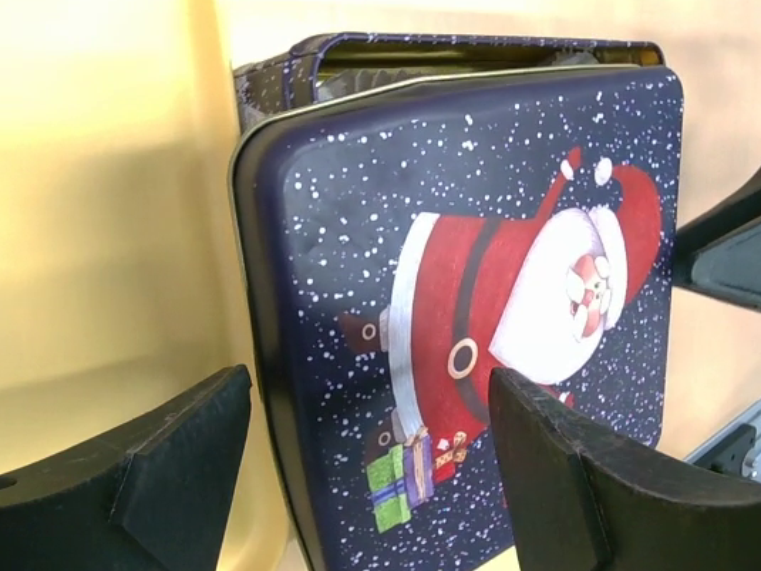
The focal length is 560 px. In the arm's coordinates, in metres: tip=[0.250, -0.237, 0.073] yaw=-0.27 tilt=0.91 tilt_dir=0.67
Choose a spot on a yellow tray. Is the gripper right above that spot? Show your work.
Yellow tray: pixel (84, 258)
Spot straight below the gripper: (368, 377)
Error right in the image ≈ -0.055 m
Error up in the image ≈ 0.031 m
Image right, in the arm's axes = (cos(yaw), sin(yaw)) = (cos(-0.27), sin(-0.27)) = (0.964, -0.267)
Image up, in the arm's axes = (-sin(yaw), cos(yaw)) = (0.267, 0.964)
Move = error right · image right + error up · image up = -0.055 · (0.964, -0.267) + 0.031 · (0.267, 0.964) = (-0.045, 0.045) m
Goal = tip + move = (0.250, -0.237) + (-0.045, 0.045) = (0.205, -0.192) m
Length of the move = √((-0.045)² + 0.045²) = 0.064 m
Lined up (within 0.02 m)? 0.064 ≥ 0.02, so no
